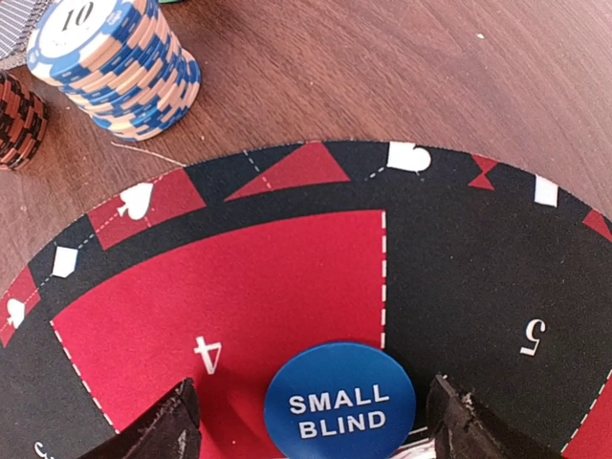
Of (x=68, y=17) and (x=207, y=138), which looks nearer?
(x=68, y=17)

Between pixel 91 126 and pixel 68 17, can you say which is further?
pixel 91 126

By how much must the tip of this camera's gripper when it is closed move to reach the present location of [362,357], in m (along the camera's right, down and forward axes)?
(0.014, -0.015, 0.001)

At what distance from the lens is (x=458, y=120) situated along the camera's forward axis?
0.11 meters

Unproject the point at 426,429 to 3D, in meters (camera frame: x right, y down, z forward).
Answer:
(0.040, 0.070, 0.092)

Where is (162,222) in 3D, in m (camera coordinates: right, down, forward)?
(-0.050, -0.001, 0.102)

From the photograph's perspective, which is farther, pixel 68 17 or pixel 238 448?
pixel 238 448

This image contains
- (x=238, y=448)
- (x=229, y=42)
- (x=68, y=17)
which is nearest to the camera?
(x=68, y=17)

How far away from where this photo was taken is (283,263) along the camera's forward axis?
10.0 cm

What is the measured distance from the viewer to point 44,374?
3.76 inches

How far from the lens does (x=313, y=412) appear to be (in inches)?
3.55

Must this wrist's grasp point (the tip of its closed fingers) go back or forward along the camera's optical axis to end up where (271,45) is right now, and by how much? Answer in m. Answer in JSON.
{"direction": "forward", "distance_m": 0.020}

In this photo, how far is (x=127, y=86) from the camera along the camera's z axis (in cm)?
7.6

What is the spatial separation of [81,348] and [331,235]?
104 millimetres

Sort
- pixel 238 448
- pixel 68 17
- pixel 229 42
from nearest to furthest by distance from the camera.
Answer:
1. pixel 68 17
2. pixel 238 448
3. pixel 229 42

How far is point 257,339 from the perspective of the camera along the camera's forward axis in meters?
0.10

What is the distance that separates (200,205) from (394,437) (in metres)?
0.10

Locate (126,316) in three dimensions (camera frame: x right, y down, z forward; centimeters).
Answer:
(-6.5, 3.2, 9.8)

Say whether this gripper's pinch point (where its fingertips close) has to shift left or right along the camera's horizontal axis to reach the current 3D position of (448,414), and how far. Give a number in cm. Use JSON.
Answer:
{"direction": "right", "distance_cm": 3.7}

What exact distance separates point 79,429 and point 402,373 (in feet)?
0.43

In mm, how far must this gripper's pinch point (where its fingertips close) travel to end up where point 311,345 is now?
18

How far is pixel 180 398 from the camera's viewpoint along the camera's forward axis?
0.08 m

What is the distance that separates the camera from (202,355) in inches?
3.80

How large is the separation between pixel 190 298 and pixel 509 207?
113mm

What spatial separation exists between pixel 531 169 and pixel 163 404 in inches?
5.77

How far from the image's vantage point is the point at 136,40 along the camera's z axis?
68mm

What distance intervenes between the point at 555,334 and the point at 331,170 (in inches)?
4.12
